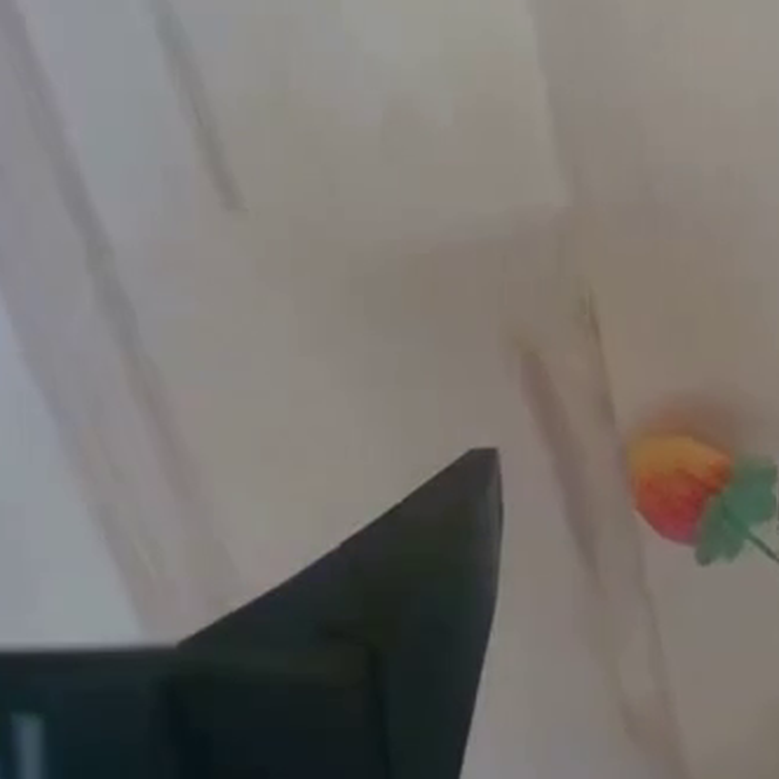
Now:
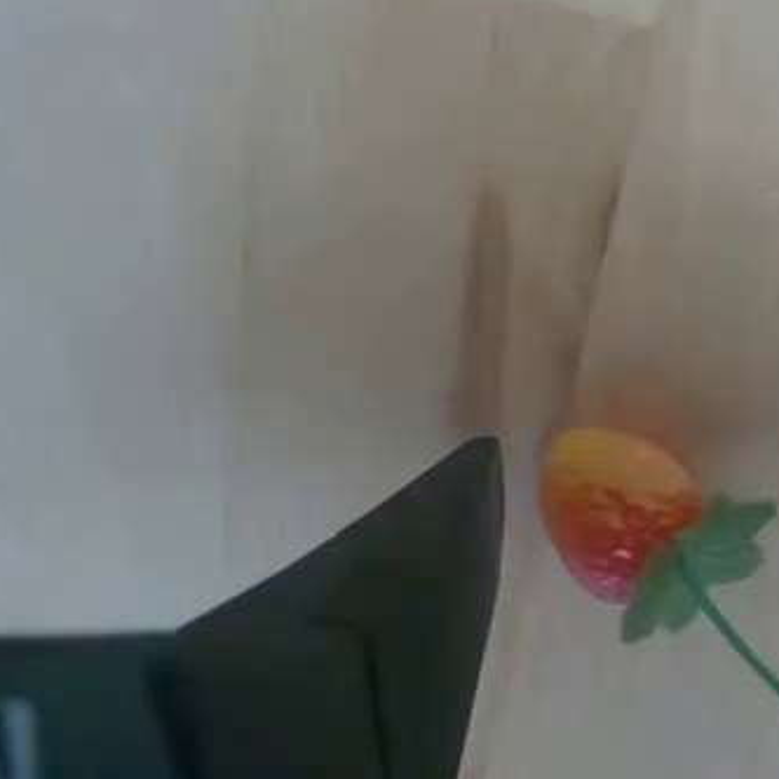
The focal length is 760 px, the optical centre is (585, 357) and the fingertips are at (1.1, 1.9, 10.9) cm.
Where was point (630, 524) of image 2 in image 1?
[694, 498]
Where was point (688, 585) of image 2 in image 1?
[735, 526]
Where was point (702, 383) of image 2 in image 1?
[703, 396]
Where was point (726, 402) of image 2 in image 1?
[728, 404]
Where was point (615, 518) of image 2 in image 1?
[684, 496]
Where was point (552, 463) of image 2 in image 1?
[632, 464]
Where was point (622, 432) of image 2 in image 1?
[667, 442]
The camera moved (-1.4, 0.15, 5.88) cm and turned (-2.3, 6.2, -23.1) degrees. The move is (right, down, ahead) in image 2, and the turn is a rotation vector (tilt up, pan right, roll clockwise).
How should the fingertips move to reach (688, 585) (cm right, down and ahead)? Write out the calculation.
Same point in image 1: (735, 526)
Lens distortion: small
Corrected for the turn = (735, 526) rotated by (2.3, -6.2, 23.1) degrees = (582, 522)
Parallax in x = 582 - 688 = -106 px
Pixels from centre = 582 - 585 = -3 px
Depth = (focal length * move right - pixels from centre * move ahead) / parallax = (760 * (-1.4) - (-3) * 5.88) / (-106) = (-1064 - (-17.64)) / (-106) = -1046.36 / (-106) = 9.9 cm
Right of the camera = (x - centre x) * depth / focal length = (688 - 585) * 9.9 / 760 = 1.3 cm
Down from the camera = (y - centre y) * depth / focal length = (585 - 357) * 9.9 / 760 = 3.0 cm
From the fingertips = (right, down, depth) - fingertips = (1.3, 3.0, 9.9) - (1.1, 1.9, 10.9) = (0.2, 1.1, -1.0) cm
Would closing now pinch that exact spot? yes
